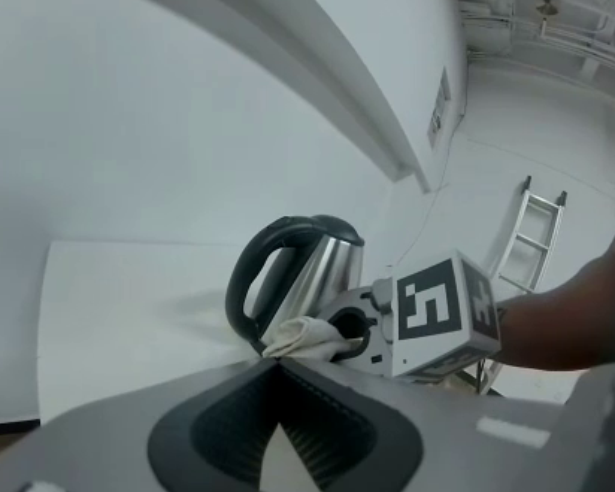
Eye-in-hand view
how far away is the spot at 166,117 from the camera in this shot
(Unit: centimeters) 40.3 cm
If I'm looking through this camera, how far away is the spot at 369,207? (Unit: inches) 54.4 in
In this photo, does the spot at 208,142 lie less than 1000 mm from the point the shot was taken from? yes
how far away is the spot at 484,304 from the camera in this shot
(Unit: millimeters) 140 mm
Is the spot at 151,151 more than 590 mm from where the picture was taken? no
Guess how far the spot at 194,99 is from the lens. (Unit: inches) 17.0 in
